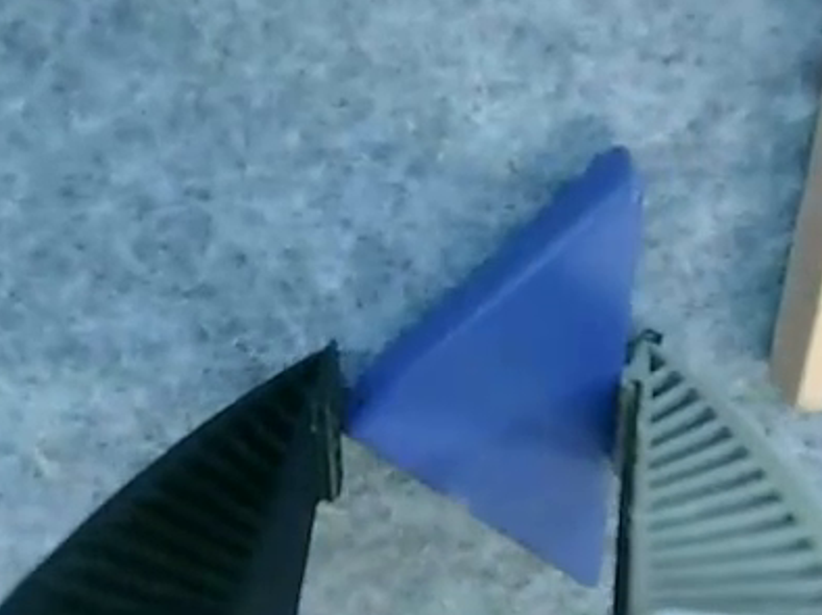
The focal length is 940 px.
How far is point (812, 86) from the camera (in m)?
0.101
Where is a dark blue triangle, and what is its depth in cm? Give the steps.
Pixel: (489, 403)
Endpoints: (397, 340), (622, 368)
Span in pixels = √((622 − 397)² + (368 − 340)²) = 227 px
Physical span ≈ 2.7 cm
Depth = focal length × physical span ÷ span in pixels = 940 × 2.7 ÷ 227 = 11.2 cm
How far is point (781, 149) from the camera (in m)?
0.105
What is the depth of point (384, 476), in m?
0.129
